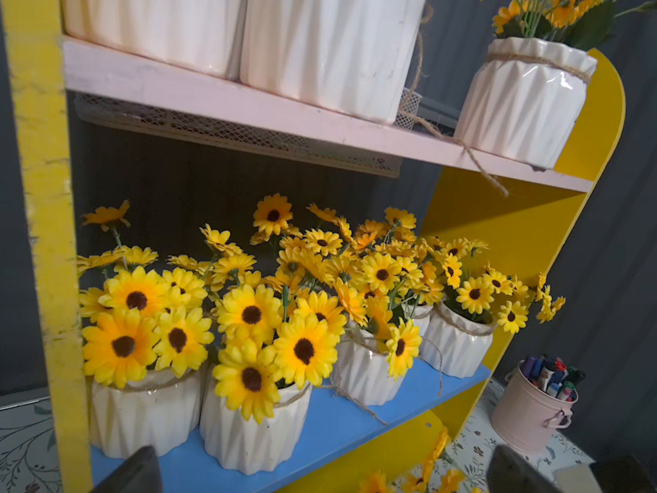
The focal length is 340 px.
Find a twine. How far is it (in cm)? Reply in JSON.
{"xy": [573, 71], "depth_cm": 25.5}
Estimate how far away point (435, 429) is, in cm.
55.4
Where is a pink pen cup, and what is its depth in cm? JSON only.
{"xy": [530, 414], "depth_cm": 55.3}
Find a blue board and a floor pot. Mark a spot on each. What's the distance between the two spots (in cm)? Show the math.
Blue board: at (204, 489), depth ≈ 25.6 cm
Floor pot: at (527, 92), depth ≈ 26.1 cm
Offset across the image ≈ 38.1 cm
Depth offset = 26.1 - 25.6 = 0.5 cm
Distance = sqrt(offset across the image^2 + depth offset^2) = sqrt(38.1^2 + 0.5^2) = 38.1 cm
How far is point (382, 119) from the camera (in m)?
0.173
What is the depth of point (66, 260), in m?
0.118
